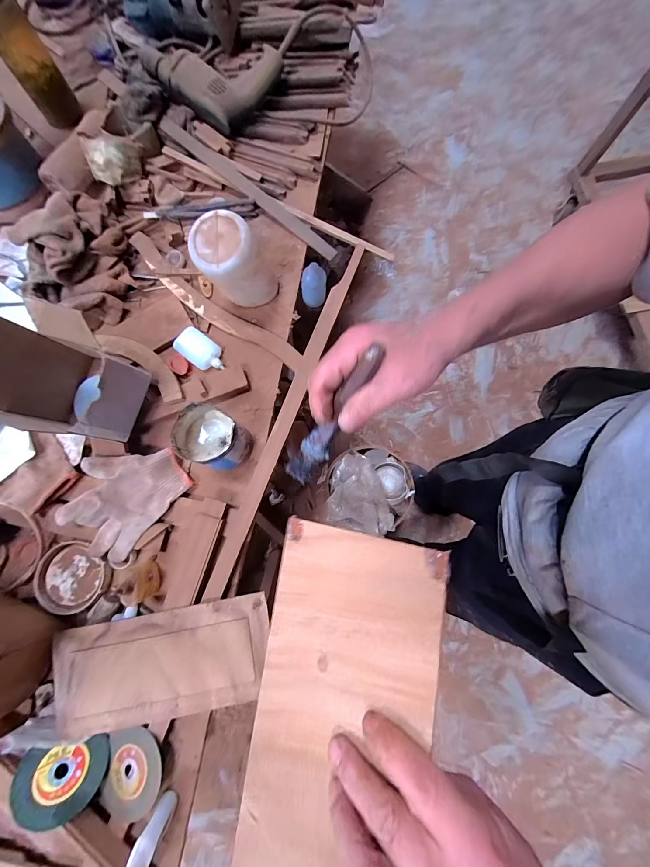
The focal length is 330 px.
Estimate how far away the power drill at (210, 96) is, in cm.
63.9
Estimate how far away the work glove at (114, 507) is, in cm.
50.5
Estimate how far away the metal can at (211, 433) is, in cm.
50.0
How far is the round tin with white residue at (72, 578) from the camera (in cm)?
50.4
